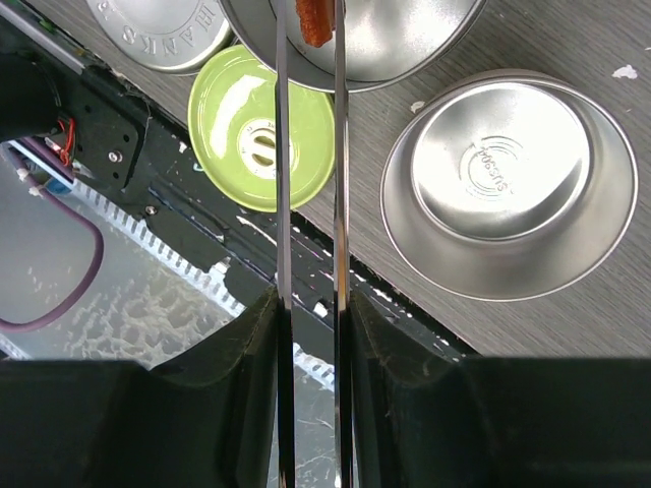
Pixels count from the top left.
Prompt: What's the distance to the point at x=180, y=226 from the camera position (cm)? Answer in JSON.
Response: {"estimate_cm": 35.5}

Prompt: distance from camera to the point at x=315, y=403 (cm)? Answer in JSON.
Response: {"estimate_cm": 40.1}

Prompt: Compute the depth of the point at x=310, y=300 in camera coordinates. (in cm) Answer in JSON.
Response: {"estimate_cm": 34.5}

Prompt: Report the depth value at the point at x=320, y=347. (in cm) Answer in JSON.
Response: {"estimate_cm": 36.4}

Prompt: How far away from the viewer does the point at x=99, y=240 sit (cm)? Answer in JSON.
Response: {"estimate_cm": 33.3}

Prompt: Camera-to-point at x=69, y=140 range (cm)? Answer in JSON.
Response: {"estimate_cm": 34.0}

